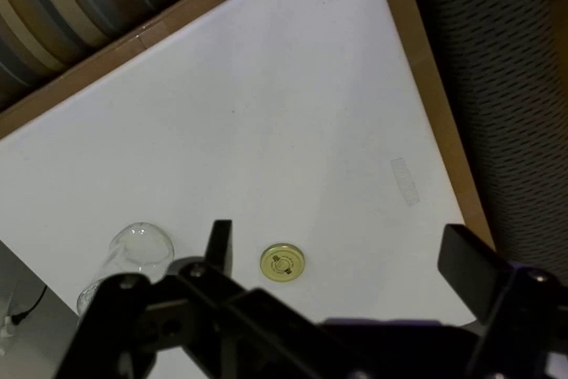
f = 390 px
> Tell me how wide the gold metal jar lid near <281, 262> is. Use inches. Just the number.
2.6
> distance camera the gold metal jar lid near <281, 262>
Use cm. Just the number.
58.3
